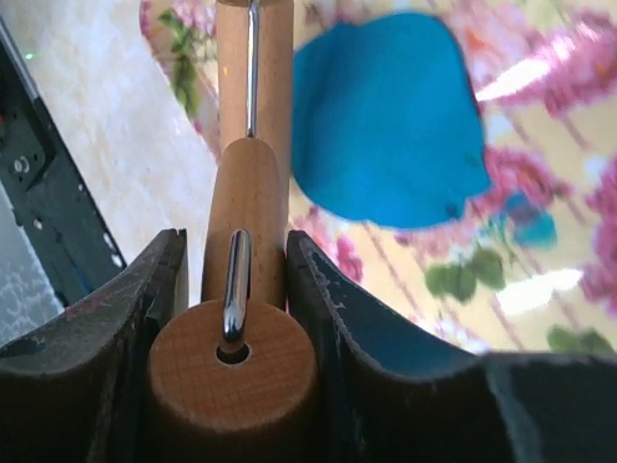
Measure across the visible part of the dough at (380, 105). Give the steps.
True size: about 9.0 cm
Edge pixels: (368, 21), (400, 230)
Size in the image = sqrt((400 - 368)^2 + (230 - 21)^2) = 211 px
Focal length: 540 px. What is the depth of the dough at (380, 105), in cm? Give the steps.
Depth = focal length * true size / size in the image = 540 * 9.0 / 211 = 23.0 cm
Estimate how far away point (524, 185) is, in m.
0.201
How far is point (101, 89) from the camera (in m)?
0.374
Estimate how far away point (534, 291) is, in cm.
20.8
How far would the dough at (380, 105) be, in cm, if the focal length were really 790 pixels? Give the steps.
Depth = focal length * true size / size in the image = 790 * 9.0 / 211 = 33.7 cm
